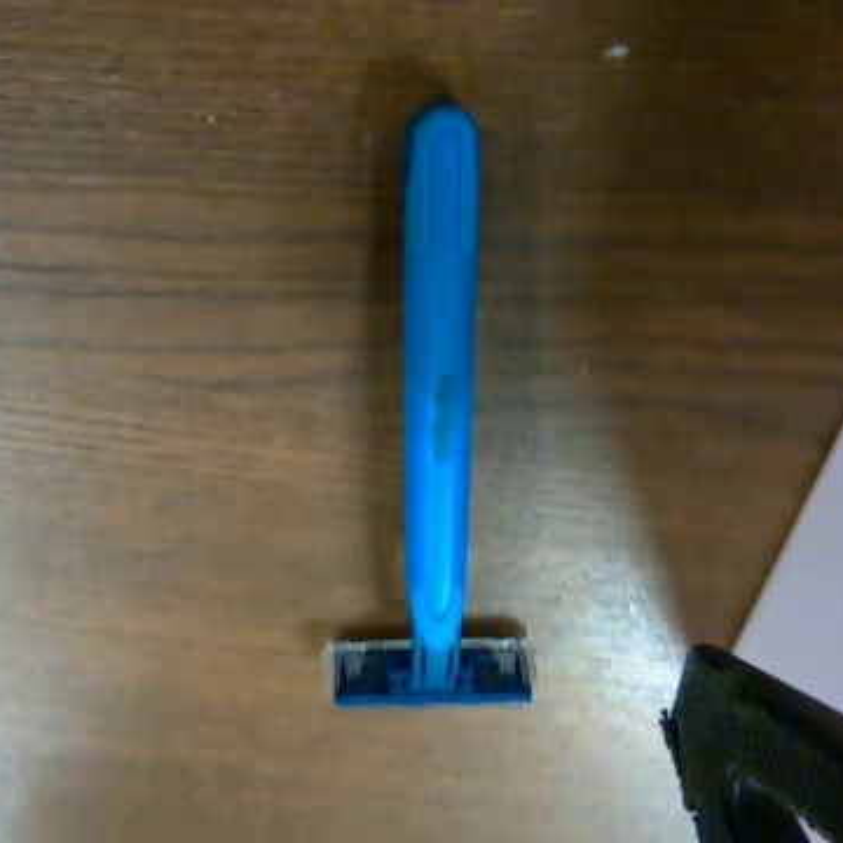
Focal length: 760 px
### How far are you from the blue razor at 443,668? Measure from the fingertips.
Approximately 5.6 centimeters

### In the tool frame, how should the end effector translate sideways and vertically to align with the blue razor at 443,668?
2.6 centimeters to the right and 3.3 centimeters down

